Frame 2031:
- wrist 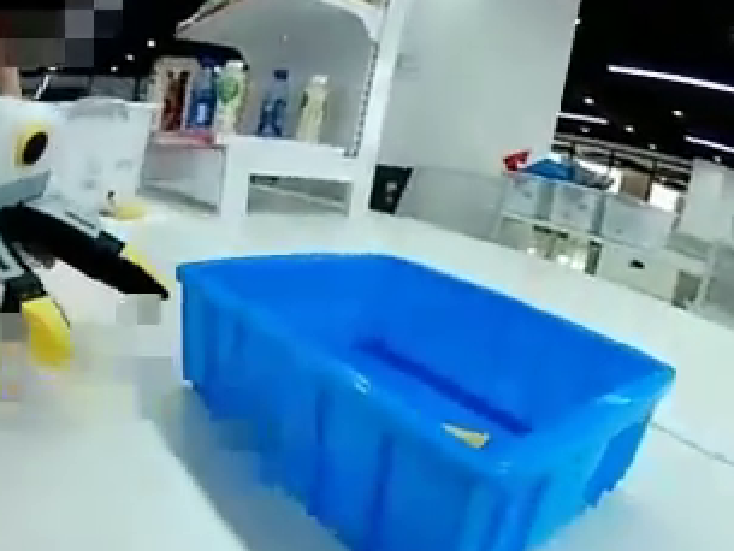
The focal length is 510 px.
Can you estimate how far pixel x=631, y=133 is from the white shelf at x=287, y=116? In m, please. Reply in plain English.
Approximately 4.79 meters.

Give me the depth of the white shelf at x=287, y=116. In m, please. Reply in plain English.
About 1.33 meters.

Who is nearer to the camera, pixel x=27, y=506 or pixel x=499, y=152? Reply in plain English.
Looks like pixel x=27, y=506.

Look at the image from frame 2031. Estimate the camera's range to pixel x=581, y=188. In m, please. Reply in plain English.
2.39 meters.

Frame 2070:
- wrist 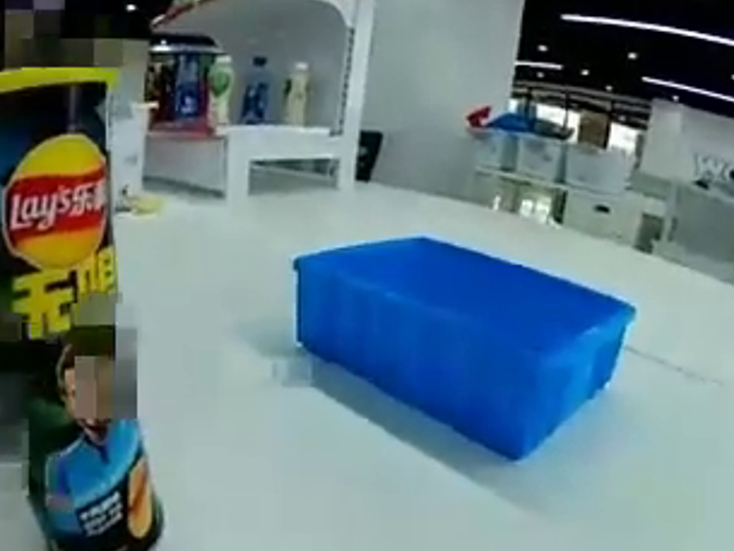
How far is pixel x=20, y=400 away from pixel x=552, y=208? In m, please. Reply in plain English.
About 2.69 meters apart.

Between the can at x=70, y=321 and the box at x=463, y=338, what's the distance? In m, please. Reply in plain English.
It's about 0.22 meters.

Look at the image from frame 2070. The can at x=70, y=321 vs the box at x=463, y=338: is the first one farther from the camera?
nope

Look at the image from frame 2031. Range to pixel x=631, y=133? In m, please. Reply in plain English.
That's 4.85 meters.

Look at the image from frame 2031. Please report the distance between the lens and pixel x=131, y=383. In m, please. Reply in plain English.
0.29 meters.

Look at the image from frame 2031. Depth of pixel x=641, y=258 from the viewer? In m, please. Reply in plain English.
Depth: 2.08 meters.

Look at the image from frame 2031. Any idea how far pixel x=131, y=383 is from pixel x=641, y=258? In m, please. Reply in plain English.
My estimate is 2.27 meters.

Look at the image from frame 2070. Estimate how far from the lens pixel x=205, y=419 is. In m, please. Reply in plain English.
That's 0.31 meters.

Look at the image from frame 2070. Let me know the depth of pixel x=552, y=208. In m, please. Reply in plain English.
2.57 meters.

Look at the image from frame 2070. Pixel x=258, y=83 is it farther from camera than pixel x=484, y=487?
yep

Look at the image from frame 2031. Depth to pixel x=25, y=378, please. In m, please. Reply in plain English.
0.27 meters from the camera.

